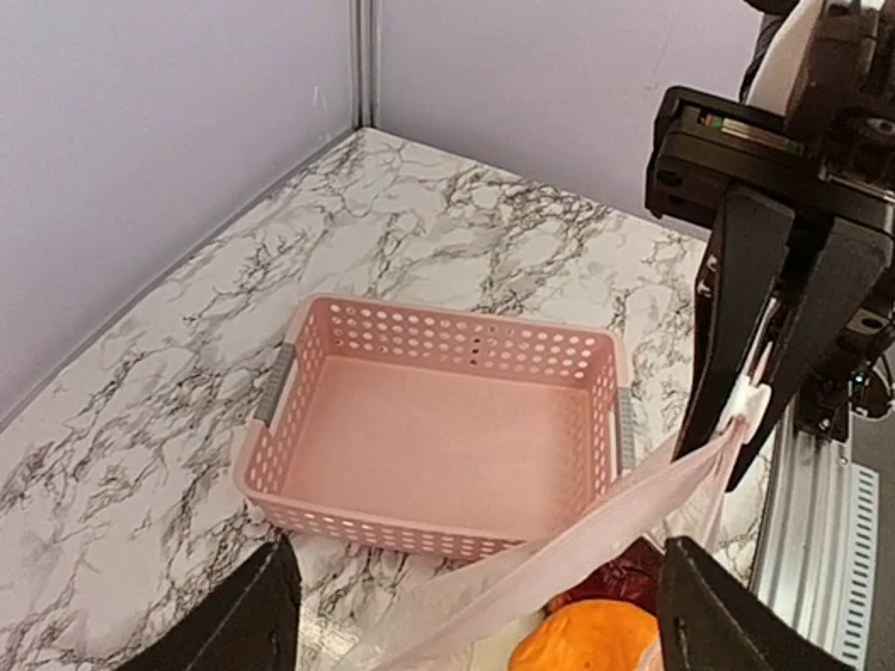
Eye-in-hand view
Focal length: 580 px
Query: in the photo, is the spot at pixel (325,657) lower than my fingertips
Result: Yes.
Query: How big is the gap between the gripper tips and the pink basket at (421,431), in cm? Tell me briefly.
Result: Around 43 cm to the pink basket at (421,431).
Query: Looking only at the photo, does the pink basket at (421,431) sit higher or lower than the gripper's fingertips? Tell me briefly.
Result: In the photo, the pink basket at (421,431) appears higher than the gripper's fingertips.
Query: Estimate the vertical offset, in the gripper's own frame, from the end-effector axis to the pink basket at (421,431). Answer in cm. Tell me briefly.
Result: You'd move 26 cm down.
